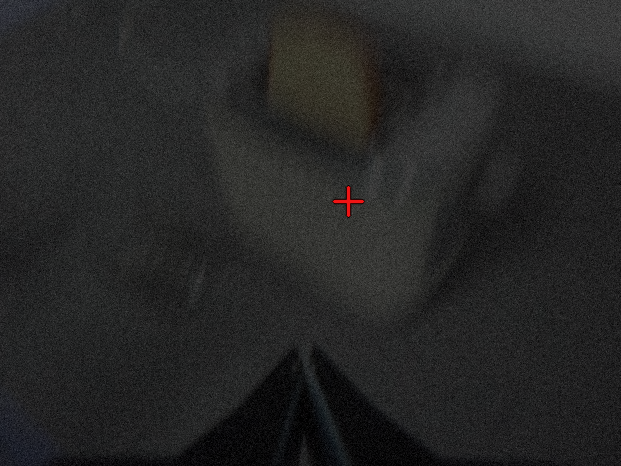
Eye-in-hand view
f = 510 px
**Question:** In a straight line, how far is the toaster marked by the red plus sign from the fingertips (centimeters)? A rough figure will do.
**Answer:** About 30 cm

